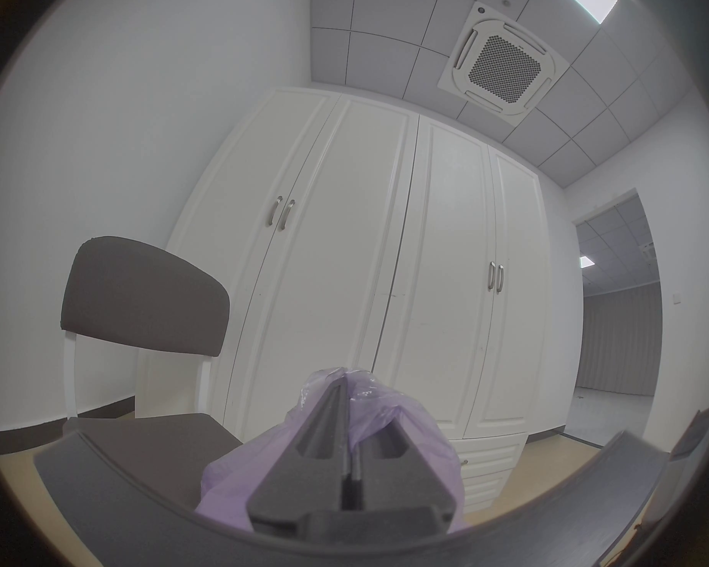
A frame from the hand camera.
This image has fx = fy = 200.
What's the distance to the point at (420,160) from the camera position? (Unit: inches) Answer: 27.8in.
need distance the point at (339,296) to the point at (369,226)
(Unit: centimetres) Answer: 24.8cm.
